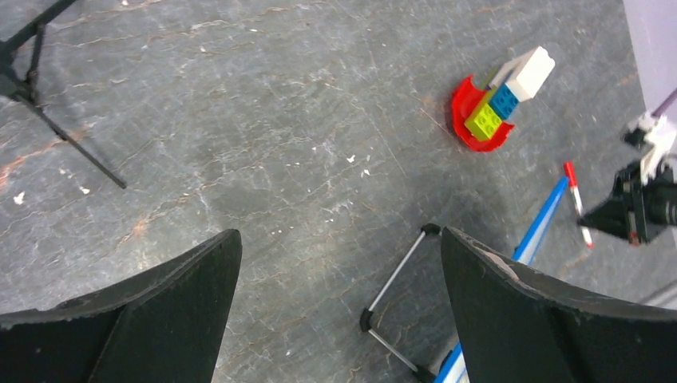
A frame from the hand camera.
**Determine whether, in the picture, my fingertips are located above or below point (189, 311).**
The fingertips appear above point (189, 311) in the picture.

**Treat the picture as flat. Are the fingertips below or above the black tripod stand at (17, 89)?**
The fingertips appear below the black tripod stand at (17, 89) in the picture.

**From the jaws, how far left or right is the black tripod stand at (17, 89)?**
My estimate is 23.7 cm left.

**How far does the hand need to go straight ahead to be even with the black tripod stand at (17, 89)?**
Estimated 14.0 cm.

